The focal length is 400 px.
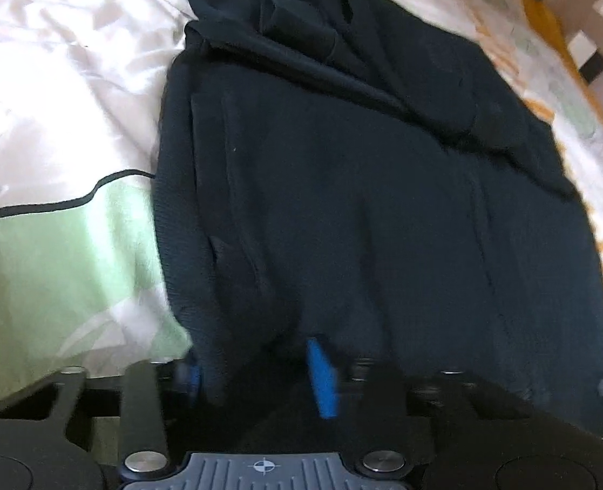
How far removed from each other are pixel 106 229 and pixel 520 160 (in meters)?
0.368

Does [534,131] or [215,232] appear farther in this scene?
[534,131]

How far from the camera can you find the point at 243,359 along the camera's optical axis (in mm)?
134

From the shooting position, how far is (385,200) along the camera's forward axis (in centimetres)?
23.4

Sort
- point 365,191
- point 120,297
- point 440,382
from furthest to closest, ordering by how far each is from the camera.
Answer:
point 365,191 → point 120,297 → point 440,382

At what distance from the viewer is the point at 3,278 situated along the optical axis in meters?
0.106

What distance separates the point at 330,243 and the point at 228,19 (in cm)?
18.0

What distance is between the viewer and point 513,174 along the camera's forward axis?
0.342m

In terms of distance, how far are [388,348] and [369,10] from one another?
11.74 inches

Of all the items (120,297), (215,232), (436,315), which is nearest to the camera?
(120,297)

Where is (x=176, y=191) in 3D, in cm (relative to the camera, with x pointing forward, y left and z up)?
(15.9, 5.1, 2.2)

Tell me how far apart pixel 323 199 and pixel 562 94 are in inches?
30.59

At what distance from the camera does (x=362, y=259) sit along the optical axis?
0.654ft

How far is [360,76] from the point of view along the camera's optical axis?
11.59 inches

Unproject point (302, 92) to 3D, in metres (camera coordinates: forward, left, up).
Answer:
(0.259, -0.002, 0.104)

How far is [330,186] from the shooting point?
0.219m

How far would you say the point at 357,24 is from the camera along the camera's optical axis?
0.990ft

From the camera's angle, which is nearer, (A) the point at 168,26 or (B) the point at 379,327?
(B) the point at 379,327

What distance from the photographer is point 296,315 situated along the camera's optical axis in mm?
160

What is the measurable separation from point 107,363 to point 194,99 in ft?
0.483

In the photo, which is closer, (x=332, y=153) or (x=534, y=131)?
(x=332, y=153)

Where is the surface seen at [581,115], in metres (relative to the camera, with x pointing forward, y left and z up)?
(0.661, -0.595, 0.271)

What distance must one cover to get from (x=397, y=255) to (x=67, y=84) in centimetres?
19.4
